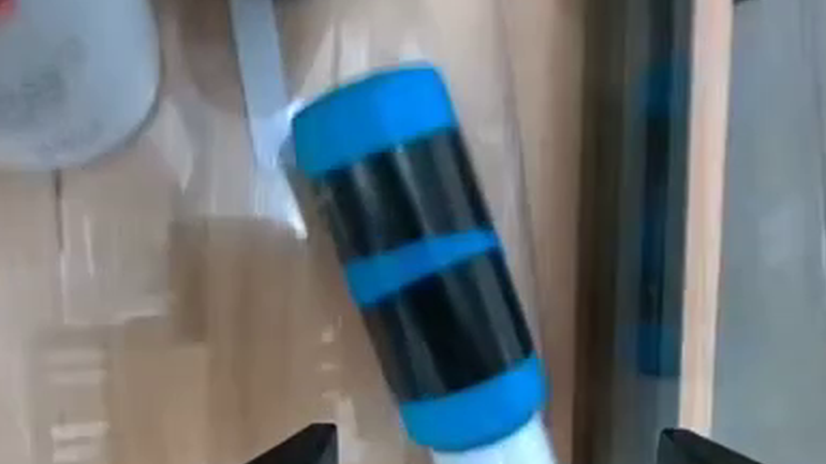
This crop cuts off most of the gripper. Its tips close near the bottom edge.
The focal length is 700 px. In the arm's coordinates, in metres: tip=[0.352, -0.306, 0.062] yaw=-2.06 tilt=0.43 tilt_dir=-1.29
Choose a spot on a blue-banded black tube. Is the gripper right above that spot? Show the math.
Blue-banded black tube: pixel (423, 297)
Spot straight below the gripper: (428, 414)
Error right in the image ≈ -0.002 m
Error up in the image ≈ 0.024 m
Image right, in the arm's axes = (cos(yaw), sin(yaw)) = (cos(-2.06), sin(-2.06)) = (-0.470, -0.883)
Image up, in the arm's axes = (-sin(yaw), cos(yaw)) = (0.883, -0.470)
Move = error right × image right + error up × image up = -0.002 × (-0.470, -0.883) + 0.024 × (0.883, -0.470) = (0.022, -0.010) m
Target = tip + move = (0.352, -0.306) + (0.022, -0.010) = (0.374, -0.316) m
Distance to move = √(0.022² + (-0.010)²) = 0.024 m
Lined up (within 0.02 m)? 0.024 ≥ 0.02, so no
